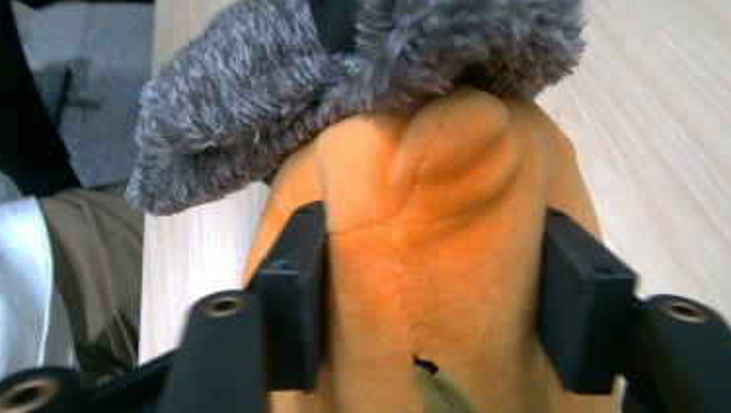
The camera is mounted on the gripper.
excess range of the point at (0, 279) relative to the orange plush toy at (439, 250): 180 millimetres
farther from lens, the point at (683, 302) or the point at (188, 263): the point at (188, 263)
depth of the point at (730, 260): 203 millimetres
